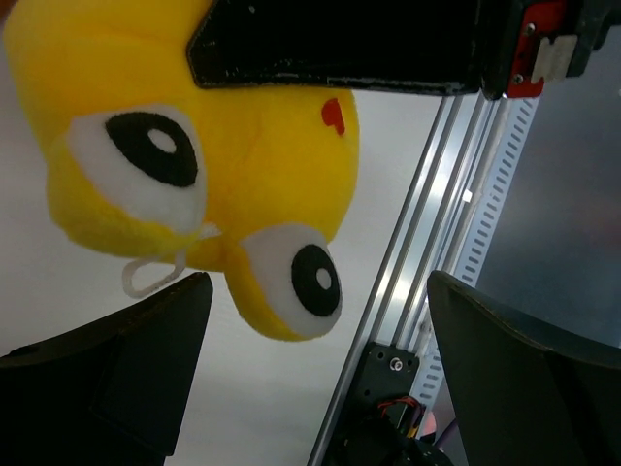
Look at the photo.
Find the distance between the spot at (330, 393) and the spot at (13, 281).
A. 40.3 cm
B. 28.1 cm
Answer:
B
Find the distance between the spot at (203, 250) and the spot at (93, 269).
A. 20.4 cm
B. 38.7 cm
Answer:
A
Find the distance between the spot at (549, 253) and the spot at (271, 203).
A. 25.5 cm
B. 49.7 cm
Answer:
B
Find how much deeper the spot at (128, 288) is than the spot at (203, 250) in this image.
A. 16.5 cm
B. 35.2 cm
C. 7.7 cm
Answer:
A
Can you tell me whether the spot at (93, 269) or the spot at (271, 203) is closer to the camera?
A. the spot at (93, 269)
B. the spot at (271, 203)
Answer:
B
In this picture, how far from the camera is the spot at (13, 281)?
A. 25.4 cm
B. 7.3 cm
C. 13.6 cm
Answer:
A
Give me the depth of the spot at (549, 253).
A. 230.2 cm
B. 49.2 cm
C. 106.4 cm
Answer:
B
